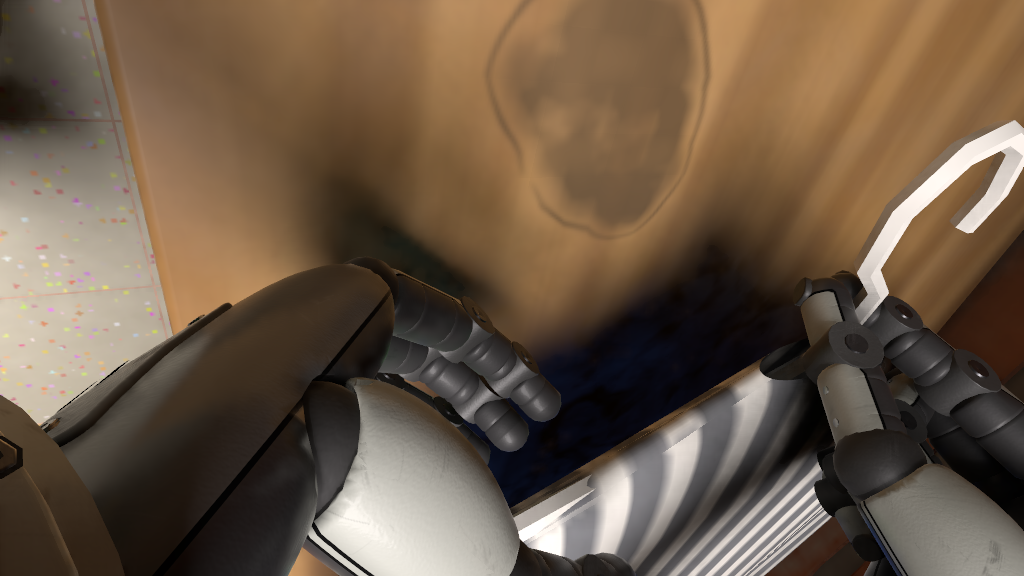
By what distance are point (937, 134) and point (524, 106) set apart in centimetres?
22.5

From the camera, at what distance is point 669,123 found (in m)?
0.205

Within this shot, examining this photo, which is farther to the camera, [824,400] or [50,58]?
[50,58]

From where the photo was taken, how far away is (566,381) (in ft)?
0.927

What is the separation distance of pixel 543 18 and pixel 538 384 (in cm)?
10.7

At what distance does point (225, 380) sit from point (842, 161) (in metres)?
0.276

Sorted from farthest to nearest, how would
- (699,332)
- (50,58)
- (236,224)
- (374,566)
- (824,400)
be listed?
(50,58)
(699,332)
(236,224)
(824,400)
(374,566)

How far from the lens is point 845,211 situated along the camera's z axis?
11.18 inches

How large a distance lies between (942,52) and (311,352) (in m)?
0.286

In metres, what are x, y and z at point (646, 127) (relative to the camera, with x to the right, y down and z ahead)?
(0.048, -0.058, 0.202)

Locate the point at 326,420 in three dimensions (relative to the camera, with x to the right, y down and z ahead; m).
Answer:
(-0.024, 0.017, 0.073)

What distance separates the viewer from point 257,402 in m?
0.066

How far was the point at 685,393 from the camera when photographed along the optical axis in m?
0.338

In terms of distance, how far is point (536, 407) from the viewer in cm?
16.2

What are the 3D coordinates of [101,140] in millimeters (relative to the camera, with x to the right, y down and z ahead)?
(-617, -222, 845)

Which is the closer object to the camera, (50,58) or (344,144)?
(344,144)

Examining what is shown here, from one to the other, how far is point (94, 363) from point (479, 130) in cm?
119.8

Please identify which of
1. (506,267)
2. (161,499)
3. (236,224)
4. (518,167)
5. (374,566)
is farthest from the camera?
(506,267)

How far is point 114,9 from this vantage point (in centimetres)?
12.6

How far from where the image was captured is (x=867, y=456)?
0.128 meters

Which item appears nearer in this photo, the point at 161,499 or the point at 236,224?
the point at 161,499

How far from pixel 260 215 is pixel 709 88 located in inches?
6.26

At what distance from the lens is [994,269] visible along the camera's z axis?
40.2 centimetres
